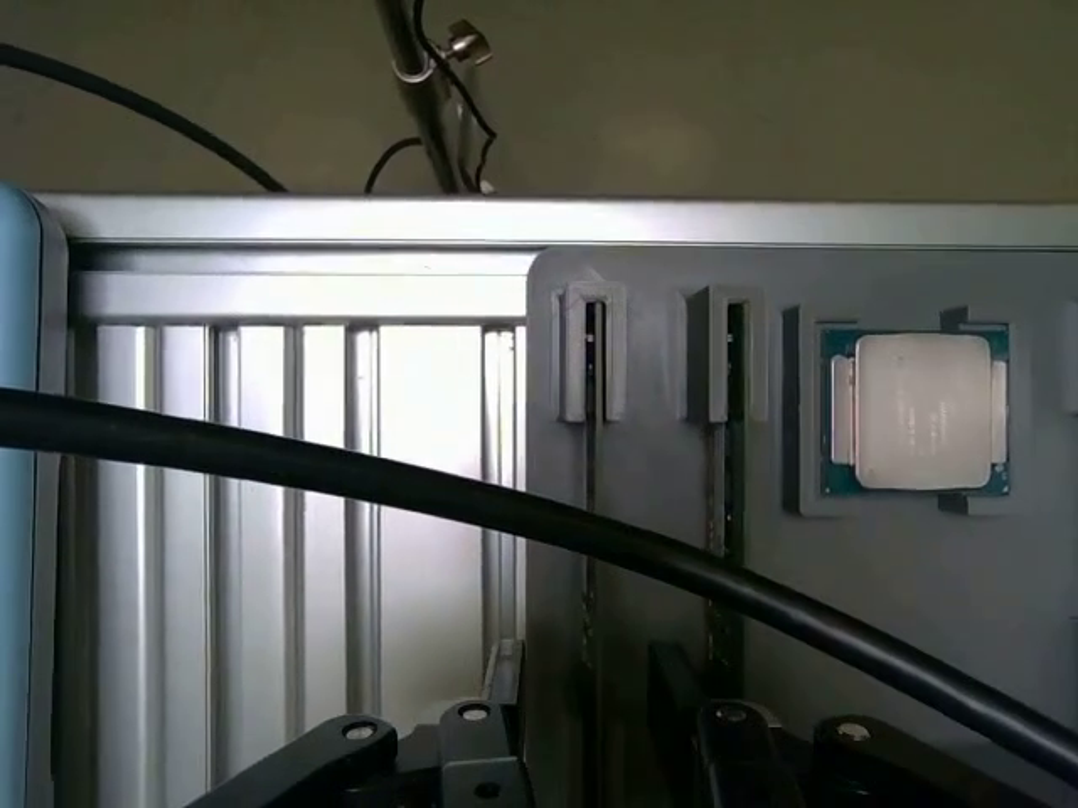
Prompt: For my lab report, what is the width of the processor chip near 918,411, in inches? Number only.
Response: 2.0

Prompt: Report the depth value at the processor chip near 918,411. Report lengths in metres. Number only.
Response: 0.177

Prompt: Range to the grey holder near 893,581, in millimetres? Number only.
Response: 190

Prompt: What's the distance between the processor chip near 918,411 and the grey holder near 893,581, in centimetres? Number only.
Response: 5.1

